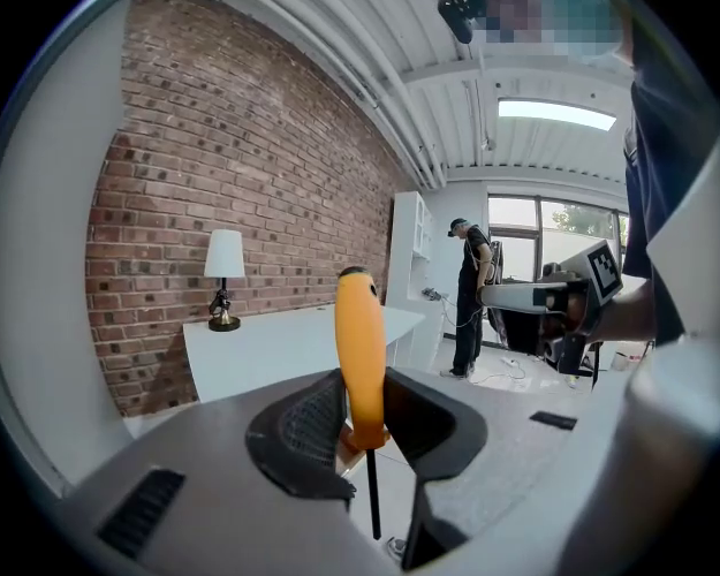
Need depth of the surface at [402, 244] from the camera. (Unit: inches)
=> Somewhere near 72.3 inches.
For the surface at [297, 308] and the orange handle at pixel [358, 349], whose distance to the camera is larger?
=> Probably the surface at [297, 308].
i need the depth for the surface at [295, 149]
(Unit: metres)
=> It's roughly 0.829 metres from the lens.
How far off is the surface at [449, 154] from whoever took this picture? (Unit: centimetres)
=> 215.6 centimetres from the camera.
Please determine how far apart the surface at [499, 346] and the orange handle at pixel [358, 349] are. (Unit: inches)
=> 125.2 inches or so.
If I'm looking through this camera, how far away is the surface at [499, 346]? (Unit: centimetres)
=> That's 222.8 centimetres.
